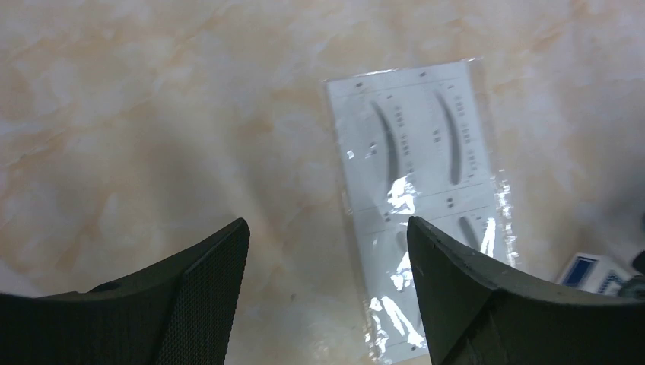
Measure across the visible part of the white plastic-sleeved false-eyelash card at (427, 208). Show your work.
True size ≈ 8.1 cm
Edge pixels: (353, 223), (494, 195)
Apparent size = √((494 - 353)² + (223 - 195)²) = 144 px
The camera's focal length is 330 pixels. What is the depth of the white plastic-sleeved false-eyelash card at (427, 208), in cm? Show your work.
Depth = focal length × true size / apparent size = 330 × 8.1 / 144 = 18.6 cm
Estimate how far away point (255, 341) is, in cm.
16.3
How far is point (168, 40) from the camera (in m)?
0.161
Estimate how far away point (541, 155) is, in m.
0.188
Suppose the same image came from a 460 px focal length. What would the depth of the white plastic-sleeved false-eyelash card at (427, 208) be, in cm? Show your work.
Depth = focal length × true size / apparent size = 460 × 8.1 / 144 = 25.9 cm
